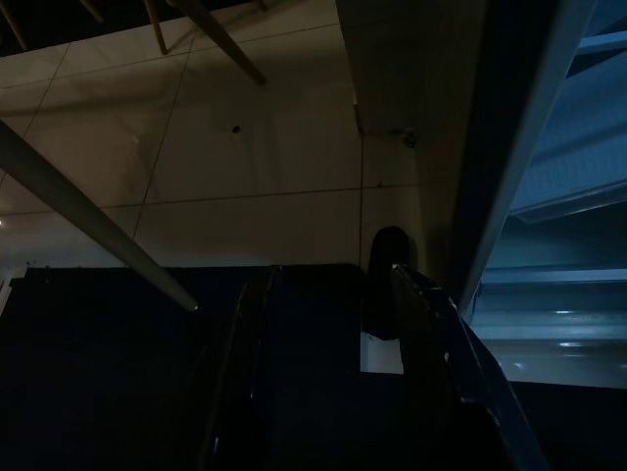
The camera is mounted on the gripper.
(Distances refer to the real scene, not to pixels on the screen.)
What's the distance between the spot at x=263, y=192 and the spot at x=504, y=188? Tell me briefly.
Best guess: 80.1 centimetres.
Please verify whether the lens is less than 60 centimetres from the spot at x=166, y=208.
no
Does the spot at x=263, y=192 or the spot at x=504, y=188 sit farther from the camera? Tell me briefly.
The spot at x=263, y=192 lies farther out.
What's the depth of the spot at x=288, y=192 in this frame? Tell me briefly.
It's about 98.2 centimetres away.
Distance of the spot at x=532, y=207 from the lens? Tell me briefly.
Somewhere near 46.4 centimetres.
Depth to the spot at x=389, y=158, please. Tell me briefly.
Close to 95.5 centimetres.
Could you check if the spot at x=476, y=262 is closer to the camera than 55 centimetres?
yes
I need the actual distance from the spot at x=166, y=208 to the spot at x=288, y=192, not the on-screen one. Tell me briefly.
It's about 33.3 centimetres.
